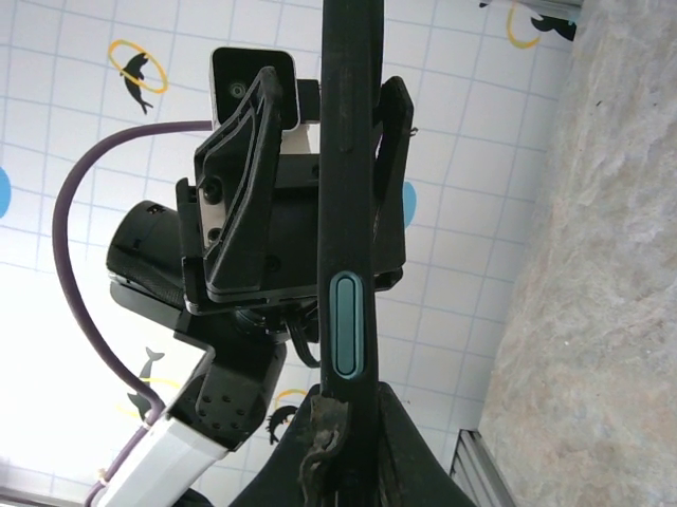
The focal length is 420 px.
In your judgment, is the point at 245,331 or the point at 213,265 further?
the point at 245,331

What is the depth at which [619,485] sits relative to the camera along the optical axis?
1.110ft

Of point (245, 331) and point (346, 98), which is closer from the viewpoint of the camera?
point (346, 98)

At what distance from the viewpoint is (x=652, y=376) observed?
32.7cm

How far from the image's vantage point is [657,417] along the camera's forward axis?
0.32 m

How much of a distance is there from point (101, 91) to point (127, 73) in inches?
2.13

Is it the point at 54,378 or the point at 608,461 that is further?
the point at 54,378

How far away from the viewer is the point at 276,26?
66.6 centimetres

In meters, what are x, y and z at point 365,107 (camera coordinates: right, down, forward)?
(0.004, -0.029, 0.080)

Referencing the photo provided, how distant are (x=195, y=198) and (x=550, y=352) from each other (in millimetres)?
454

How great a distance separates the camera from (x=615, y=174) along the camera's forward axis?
43.1cm

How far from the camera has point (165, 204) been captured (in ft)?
2.30

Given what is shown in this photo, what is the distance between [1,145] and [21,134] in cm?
4.0

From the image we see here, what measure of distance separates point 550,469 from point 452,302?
1.004ft

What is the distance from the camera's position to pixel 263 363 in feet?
0.90

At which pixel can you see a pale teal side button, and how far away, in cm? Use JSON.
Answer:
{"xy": [346, 322], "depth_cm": 7.3}

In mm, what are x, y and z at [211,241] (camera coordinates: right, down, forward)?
(-52, -5, 164)

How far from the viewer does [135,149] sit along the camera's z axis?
27.21 inches
